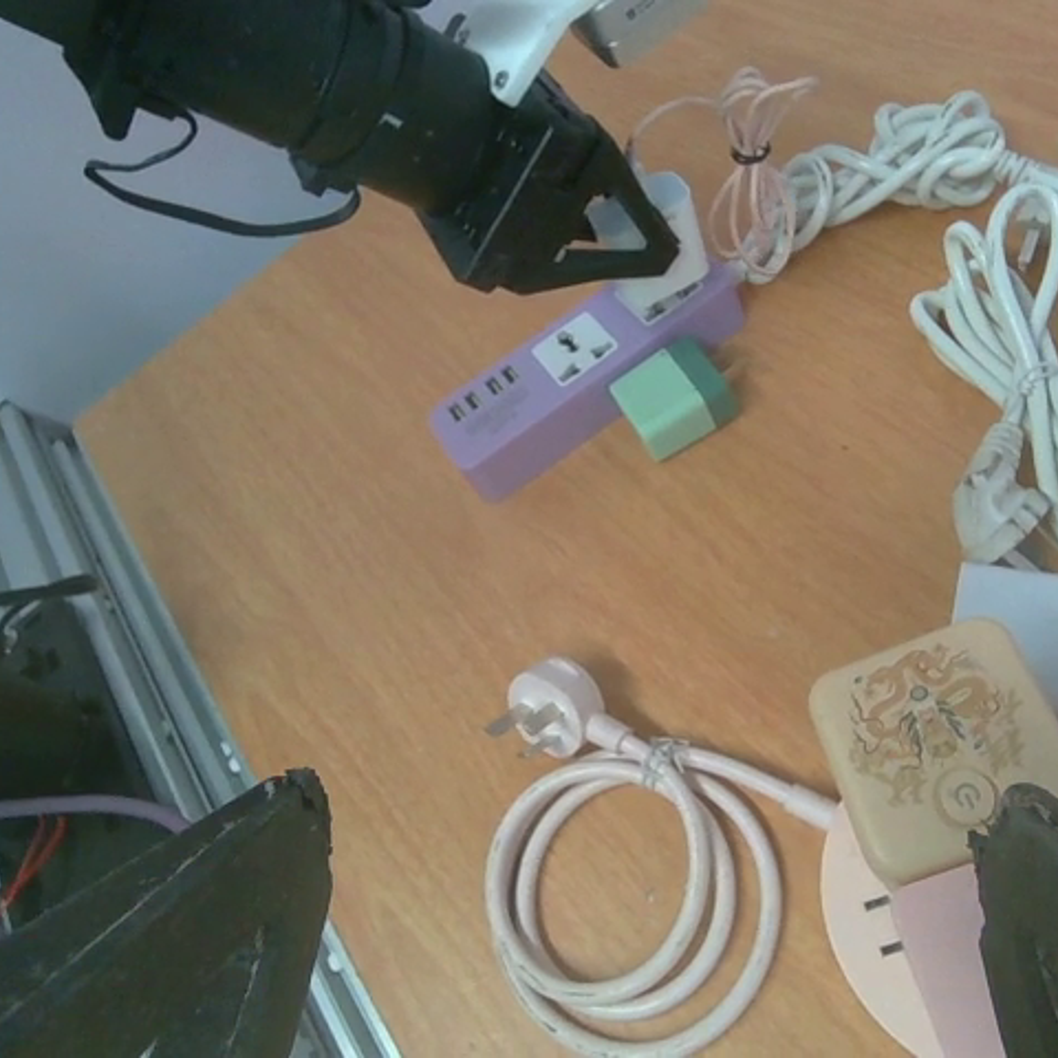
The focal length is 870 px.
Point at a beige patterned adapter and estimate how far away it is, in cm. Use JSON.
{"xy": [942, 739], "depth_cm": 21.6}
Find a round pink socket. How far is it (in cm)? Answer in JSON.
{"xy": [865, 920], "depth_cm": 25.4}
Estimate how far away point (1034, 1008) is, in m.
0.08
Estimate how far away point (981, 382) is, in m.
0.35
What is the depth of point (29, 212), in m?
0.54
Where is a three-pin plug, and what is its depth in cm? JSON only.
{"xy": [541, 706], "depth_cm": 32.5}
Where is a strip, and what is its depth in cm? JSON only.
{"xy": [556, 386], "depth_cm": 40.2}
